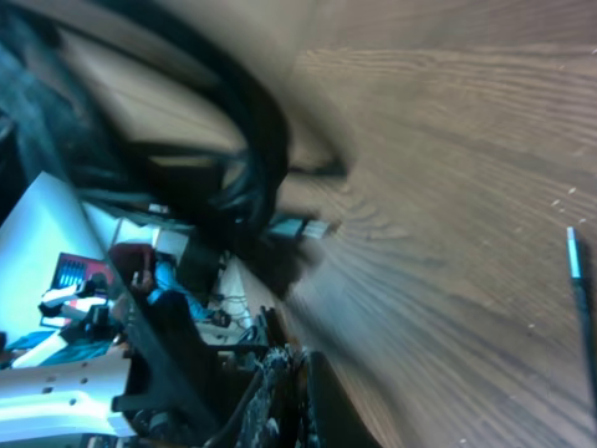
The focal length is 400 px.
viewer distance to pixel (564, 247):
9 inches
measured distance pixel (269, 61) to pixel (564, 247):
29 inches
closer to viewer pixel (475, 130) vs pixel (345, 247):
pixel (475, 130)
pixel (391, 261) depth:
14 inches
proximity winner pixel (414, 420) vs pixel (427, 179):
pixel (414, 420)
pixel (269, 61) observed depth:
33 inches
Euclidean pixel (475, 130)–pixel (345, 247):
7 inches
